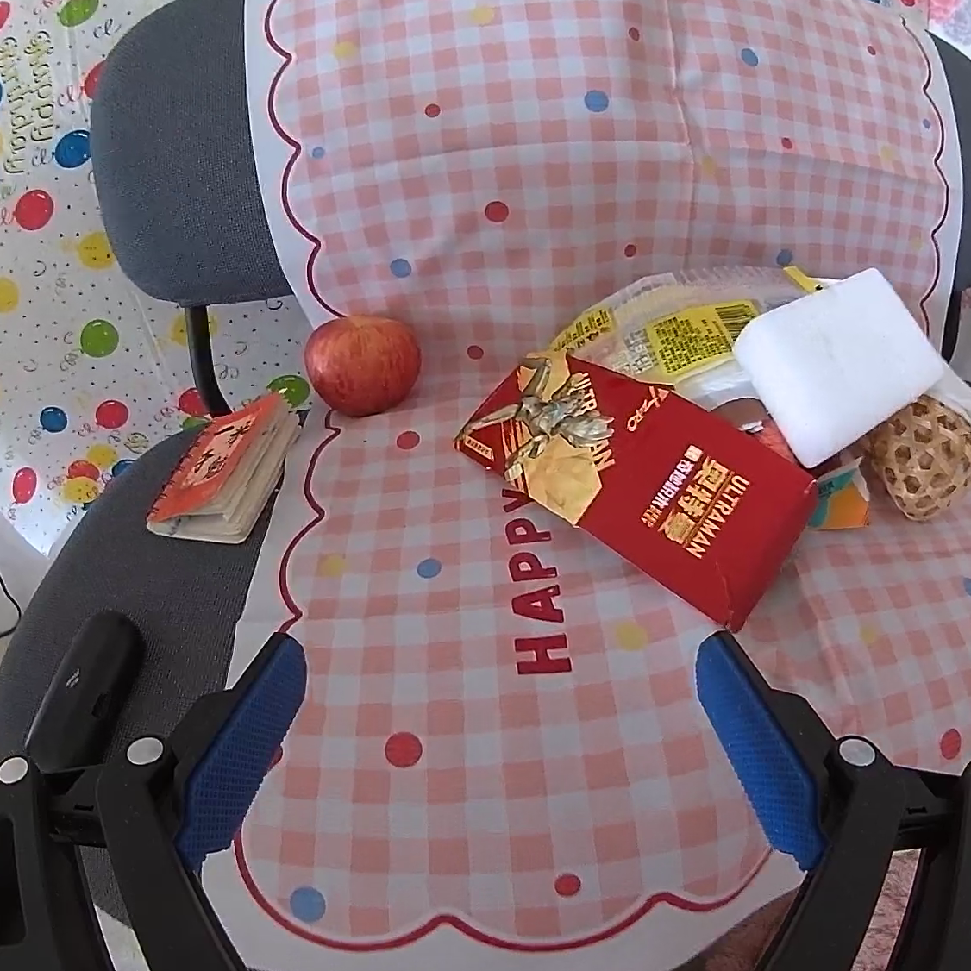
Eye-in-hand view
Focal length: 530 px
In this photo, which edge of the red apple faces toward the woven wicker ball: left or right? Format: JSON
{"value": "right"}
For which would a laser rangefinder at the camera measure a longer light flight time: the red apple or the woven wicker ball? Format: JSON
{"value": "the red apple"}
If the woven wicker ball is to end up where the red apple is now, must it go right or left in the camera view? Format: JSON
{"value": "left"}
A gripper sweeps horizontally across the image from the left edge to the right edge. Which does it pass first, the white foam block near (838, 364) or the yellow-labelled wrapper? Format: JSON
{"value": "the yellow-labelled wrapper"}
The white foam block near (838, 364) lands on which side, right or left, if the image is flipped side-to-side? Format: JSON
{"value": "left"}
